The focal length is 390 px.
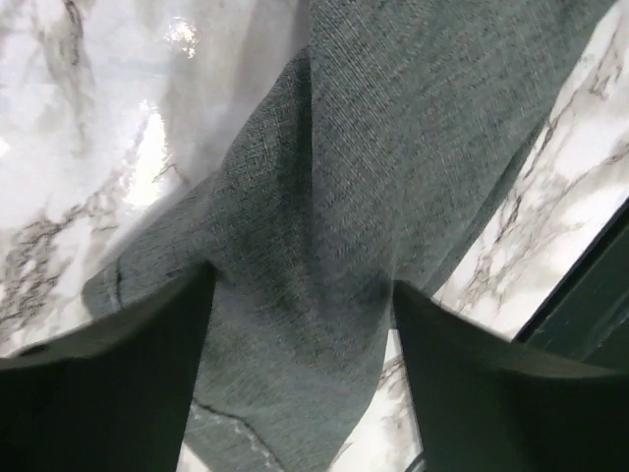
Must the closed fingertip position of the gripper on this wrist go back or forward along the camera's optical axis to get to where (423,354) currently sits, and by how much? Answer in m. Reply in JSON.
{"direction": "back", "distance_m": 0.041}

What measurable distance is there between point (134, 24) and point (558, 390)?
17.0 cm

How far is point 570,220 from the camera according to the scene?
0.231 metres

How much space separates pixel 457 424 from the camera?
8.3 centimetres

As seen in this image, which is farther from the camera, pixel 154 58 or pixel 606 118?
pixel 606 118

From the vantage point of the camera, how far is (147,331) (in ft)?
0.319

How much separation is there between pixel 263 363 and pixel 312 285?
0.153ft

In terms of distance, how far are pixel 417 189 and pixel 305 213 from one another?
4.9 cm

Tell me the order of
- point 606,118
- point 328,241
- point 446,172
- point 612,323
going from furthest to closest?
1. point 612,323
2. point 606,118
3. point 446,172
4. point 328,241

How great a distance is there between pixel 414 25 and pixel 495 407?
12.5 cm

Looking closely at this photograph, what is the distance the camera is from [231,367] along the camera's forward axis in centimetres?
17.1

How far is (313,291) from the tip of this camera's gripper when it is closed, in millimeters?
7

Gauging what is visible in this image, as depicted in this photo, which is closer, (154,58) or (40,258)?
(154,58)

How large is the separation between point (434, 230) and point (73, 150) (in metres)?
0.159

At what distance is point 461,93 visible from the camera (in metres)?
0.152

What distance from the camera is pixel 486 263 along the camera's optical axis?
0.235 meters

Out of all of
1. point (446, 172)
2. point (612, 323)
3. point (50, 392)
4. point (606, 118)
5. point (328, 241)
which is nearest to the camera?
point (50, 392)

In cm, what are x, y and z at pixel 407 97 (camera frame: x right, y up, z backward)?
(3.3, 5.2, -13.9)

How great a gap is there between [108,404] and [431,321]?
0.078 meters

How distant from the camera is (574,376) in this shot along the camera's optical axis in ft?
0.196

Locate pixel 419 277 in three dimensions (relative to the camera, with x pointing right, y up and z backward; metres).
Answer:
(0.049, -0.018, -0.184)

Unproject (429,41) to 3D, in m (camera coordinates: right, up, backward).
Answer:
(0.041, 0.073, -0.139)

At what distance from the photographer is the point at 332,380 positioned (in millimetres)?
178

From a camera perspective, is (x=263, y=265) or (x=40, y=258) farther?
(x=40, y=258)

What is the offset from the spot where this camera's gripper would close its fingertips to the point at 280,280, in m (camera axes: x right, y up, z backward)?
(-0.008, 0.003, -0.004)

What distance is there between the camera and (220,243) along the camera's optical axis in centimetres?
14.5

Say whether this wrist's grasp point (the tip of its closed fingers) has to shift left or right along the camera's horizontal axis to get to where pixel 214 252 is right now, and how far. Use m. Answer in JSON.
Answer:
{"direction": "left", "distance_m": 0.033}
